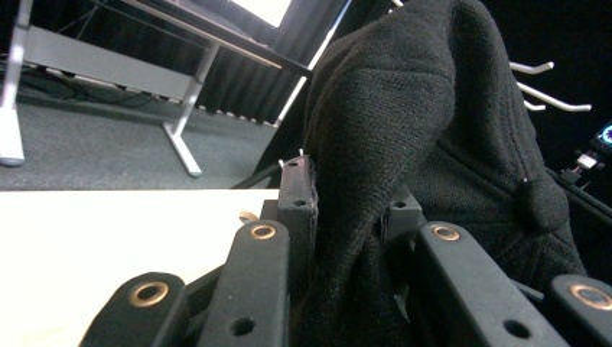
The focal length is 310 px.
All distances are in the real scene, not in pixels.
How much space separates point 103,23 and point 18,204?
5.472ft

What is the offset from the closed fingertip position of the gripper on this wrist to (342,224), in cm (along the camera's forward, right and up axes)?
(-3.2, 0.0, -0.6)

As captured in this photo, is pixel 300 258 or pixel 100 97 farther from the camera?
pixel 100 97

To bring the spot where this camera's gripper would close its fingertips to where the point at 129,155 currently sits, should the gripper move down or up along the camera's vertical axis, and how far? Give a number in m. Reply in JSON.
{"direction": "up", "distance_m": 0.099}

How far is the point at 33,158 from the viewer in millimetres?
1230

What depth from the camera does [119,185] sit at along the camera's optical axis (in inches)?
53.36

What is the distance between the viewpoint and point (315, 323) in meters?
0.08

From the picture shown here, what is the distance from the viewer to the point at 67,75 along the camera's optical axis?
1819 mm

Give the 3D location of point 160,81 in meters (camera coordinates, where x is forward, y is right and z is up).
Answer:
(1.675, -0.780, 0.494)

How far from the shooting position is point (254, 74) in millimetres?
2524

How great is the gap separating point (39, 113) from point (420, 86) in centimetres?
189.2

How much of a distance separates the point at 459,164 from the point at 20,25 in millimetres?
1621

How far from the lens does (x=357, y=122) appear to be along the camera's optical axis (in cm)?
8.7

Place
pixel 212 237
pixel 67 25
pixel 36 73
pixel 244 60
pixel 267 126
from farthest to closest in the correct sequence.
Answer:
pixel 267 126
pixel 244 60
pixel 36 73
pixel 67 25
pixel 212 237

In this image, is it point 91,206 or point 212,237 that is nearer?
point 91,206

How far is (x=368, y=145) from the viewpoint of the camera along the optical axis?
3.34 inches

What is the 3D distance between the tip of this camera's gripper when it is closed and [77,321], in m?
0.34

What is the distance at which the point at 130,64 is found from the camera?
5.040 feet

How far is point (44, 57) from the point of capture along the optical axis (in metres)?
1.33

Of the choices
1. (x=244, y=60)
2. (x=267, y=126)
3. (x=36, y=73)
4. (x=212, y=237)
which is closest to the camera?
(x=212, y=237)

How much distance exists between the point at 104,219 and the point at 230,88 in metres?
2.22

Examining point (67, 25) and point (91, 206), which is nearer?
point (91, 206)

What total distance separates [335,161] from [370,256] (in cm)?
2.8

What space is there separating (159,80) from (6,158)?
76.2 cm

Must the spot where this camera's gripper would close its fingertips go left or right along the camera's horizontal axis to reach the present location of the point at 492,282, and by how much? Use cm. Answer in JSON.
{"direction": "right", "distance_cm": 2.5}

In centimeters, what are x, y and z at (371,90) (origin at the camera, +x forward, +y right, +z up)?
(9.0, 1.9, 2.4)

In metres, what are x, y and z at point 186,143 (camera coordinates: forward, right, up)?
(1.955, -0.745, 0.187)
